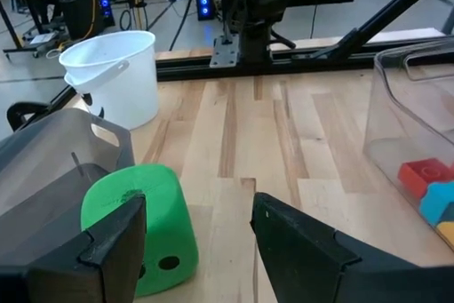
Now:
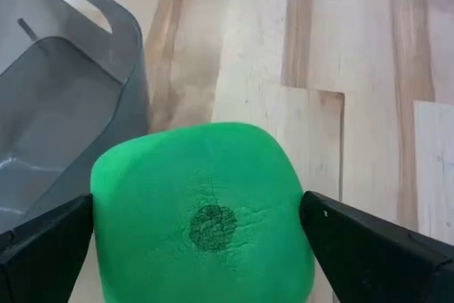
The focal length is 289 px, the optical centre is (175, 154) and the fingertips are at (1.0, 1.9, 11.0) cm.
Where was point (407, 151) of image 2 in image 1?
[296, 203]
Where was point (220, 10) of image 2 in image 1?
[185, 146]
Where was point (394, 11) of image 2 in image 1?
[281, 140]
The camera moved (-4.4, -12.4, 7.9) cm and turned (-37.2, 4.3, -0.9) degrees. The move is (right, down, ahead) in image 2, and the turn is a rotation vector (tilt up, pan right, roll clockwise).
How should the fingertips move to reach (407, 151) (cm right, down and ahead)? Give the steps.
Same point in image 1: (296, 203)
Lens distortion: small
Corrected for the turn = (296, 203) rotated by (37.2, -4.3, 0.9) degrees = (283, 7)
Shift in y = 7 - 151 = -144 px
Pixels from centre = 7 - 154 = -147 px
Depth = (focal length * move down - pixels from centre * move ahead) / shift = (289 * (-12.4) - (-147) * 7.9) / (-144) = (-3583.6 - (-1161.3)) / (-144) = -2422.3 / (-144) = 16.8 cm
Right of the camera ~ 13.7 cm
Down from the camera ~ -0.2 cm
From the fingertips = (right, down, depth) - fingertips = (13.7, -0.2, 16.8) - (1.0, 1.9, 11.0) = (12.7, -2.1, 5.8) cm
Would closing now pinch that exact spot? no
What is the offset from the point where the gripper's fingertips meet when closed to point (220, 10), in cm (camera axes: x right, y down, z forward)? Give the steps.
Same point in image 1: (185, 146)
Lens distortion: small
Corrected for the turn = (185, 146) rotated by (37.2, -4.3, 0.9) degrees = (164, -78)
Shift in y = -78 - 10 = -88 px
Pixels from centre = -78 - 154 = -232 px
Depth = (focal length * move down - pixels from centre * move ahead) / shift = (289 * (-12.4) - (-232) * 7.9) / (-88) = (-3583.6 - (-1832.8)) / (-88) = -1750.8 / (-88) = 19.9 cm
Right of the camera ~ 3.2 cm
Down from the camera ~ -10.1 cm
From the fingertips = (right, down, depth) - fingertips = (3.2, -10.1, 19.9) - (1.0, 1.9, 11.0) = (2.2, -12.0, 8.9) cm
Would closing now pinch that exact spot? no
